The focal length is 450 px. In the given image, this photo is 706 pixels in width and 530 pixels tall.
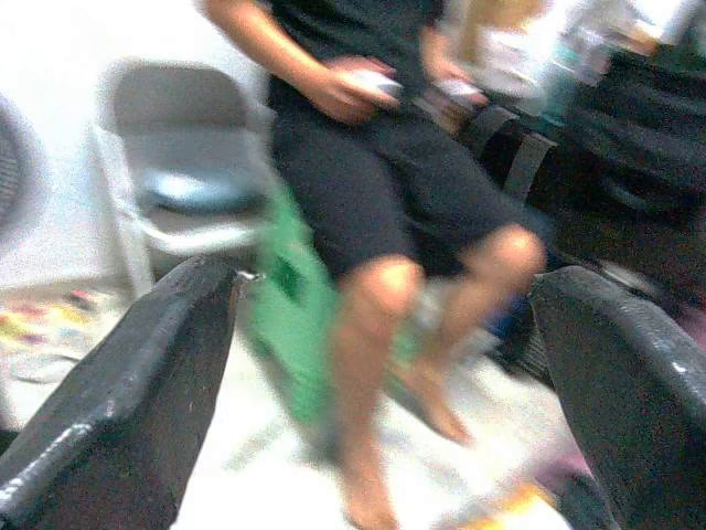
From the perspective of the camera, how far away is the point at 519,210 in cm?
89.5

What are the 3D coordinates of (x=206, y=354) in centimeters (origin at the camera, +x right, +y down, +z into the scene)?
(-2.7, 1.7, 8.0)

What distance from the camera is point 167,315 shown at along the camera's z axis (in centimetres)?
6.9

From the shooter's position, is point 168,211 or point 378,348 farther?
point 168,211

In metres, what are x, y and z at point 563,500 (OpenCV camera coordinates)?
(0.238, 0.273, 0.513)

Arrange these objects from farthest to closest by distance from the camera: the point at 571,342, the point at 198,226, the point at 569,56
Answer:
the point at 569,56
the point at 198,226
the point at 571,342

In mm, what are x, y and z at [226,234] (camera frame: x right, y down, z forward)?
(-306, -66, 1061)

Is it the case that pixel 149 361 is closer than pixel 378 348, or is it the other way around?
pixel 149 361

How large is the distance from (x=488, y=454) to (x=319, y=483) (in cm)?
40.0

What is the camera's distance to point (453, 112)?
97.5 centimetres

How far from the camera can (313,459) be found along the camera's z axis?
3.207 feet

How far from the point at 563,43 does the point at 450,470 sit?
114.1 cm

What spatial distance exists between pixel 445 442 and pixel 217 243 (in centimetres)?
71.4

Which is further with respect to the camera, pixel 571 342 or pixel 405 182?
pixel 405 182

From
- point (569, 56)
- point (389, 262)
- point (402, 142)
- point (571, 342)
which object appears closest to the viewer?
point (571, 342)

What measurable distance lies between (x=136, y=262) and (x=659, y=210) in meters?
1.19

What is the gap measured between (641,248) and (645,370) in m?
1.12

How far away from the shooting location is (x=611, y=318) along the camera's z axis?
7.3cm

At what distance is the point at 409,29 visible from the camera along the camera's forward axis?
34.06 inches

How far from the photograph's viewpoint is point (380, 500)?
0.84 meters

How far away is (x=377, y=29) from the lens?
2.739 ft

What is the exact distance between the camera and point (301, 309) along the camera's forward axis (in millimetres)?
996

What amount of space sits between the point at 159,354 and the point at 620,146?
3.708ft
